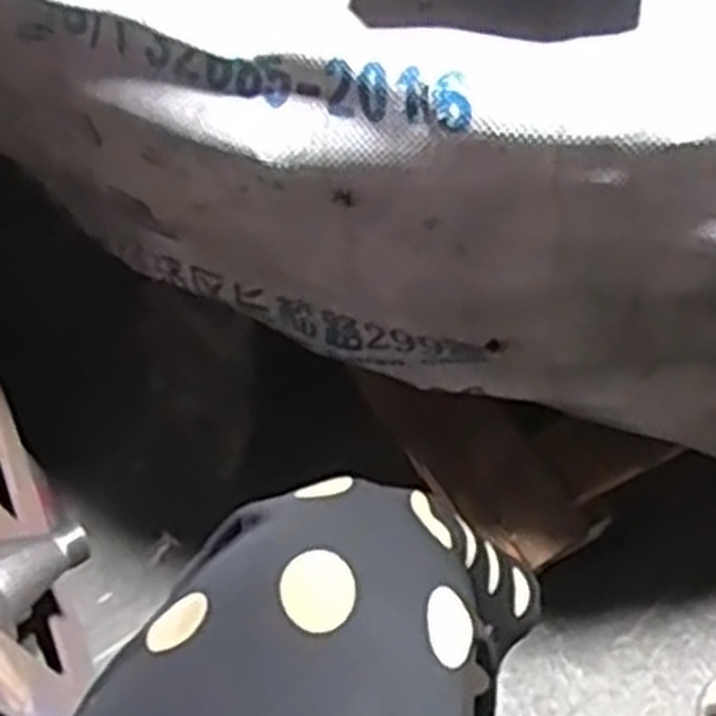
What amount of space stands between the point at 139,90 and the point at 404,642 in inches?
11.19

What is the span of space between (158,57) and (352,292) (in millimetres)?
171

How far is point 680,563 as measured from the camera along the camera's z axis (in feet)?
2.586

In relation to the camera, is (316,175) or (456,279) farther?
(456,279)

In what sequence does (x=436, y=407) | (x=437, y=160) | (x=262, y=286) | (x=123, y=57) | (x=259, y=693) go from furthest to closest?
(x=436, y=407)
(x=262, y=286)
(x=123, y=57)
(x=437, y=160)
(x=259, y=693)

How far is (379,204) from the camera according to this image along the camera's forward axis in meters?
0.476

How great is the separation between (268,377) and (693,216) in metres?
0.378

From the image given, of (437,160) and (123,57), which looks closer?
(437,160)

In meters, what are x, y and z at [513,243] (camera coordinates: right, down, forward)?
(0.074, -0.055, 0.482)

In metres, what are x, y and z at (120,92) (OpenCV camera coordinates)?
(-0.117, -0.131, 0.490)

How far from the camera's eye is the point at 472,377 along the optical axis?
62.4 centimetres

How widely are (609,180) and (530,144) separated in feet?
0.128

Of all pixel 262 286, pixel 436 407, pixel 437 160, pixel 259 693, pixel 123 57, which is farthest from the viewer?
pixel 436 407

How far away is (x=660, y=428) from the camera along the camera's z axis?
2.154ft

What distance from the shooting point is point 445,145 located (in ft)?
1.394

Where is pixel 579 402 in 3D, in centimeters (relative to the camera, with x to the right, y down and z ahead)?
(13.6, 2.6, 63.5)

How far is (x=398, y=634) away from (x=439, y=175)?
19.4 centimetres

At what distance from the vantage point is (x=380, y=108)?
16.82 inches

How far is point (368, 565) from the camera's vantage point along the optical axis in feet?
1.174

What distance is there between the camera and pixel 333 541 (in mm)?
360

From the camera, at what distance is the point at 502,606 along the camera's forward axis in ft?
1.869

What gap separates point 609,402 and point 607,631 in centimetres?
23.0

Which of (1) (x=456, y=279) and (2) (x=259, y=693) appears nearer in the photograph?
(2) (x=259, y=693)
